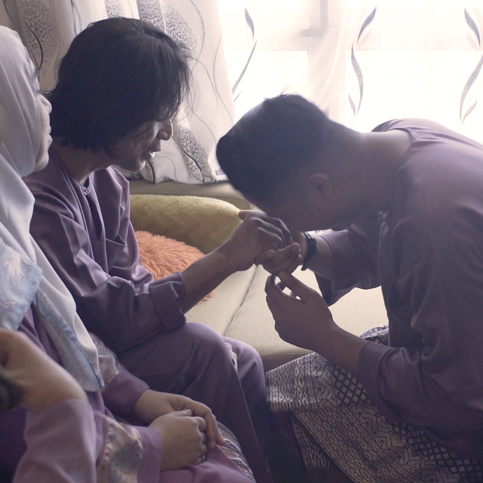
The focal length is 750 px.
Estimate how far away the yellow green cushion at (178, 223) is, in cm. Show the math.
Endpoints: (130, 196), (236, 228)
Real size ~ 37.4 cm
Apparent size = sqrt((236 - 130)**2 + (228 - 196)**2) = 111 px
Distance from the camera = focal length * real size / apparent size = 750 * 37.4 / 111 = 252.7 cm
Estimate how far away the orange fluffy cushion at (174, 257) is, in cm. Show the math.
Endpoints: (135, 233), (204, 255)
Real size ~ 22.5 cm
Apparent size = sqrt((204 - 135)**2 + (255 - 233)**2) = 72 px
Distance from the camera = focal length * real size / apparent size = 750 * 22.5 / 72 = 234.4 cm
